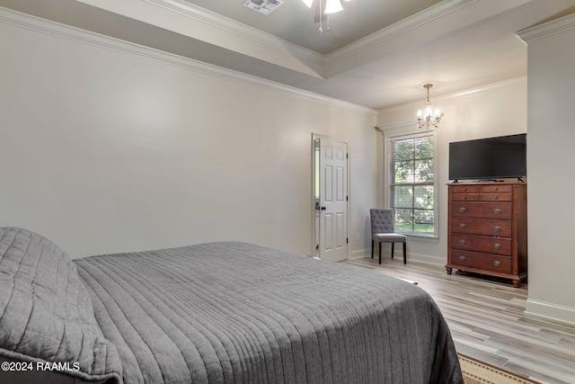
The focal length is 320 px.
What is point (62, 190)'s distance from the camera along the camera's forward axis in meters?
2.99

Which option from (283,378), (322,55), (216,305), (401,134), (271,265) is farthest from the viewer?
(401,134)

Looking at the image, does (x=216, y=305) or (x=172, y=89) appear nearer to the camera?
(x=216, y=305)

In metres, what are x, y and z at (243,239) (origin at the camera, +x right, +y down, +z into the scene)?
(-0.58, 0.63, 4.21)

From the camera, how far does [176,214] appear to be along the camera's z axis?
12.0ft

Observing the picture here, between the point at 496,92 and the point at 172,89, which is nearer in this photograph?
the point at 172,89

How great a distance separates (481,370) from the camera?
2.08 m

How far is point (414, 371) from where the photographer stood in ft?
4.54

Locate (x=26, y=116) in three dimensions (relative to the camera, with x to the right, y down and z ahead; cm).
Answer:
(-233, -67, 283)

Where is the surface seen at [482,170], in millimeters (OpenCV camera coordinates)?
(2730, -303, 4465)

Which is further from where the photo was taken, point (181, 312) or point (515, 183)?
point (515, 183)

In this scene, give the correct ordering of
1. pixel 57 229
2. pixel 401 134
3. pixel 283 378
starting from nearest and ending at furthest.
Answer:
pixel 283 378 < pixel 57 229 < pixel 401 134

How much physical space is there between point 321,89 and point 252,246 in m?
3.16

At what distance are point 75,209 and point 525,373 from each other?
12.6 ft

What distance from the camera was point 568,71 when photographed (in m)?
2.90

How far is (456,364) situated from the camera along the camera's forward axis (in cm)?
150

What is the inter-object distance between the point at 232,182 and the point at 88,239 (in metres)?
1.70

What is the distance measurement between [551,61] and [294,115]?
3012mm

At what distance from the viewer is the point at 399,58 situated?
3.71m

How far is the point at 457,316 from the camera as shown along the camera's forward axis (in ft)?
9.88

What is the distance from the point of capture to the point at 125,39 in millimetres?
3264

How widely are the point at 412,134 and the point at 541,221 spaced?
9.28 ft

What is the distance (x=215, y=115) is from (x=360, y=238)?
343cm
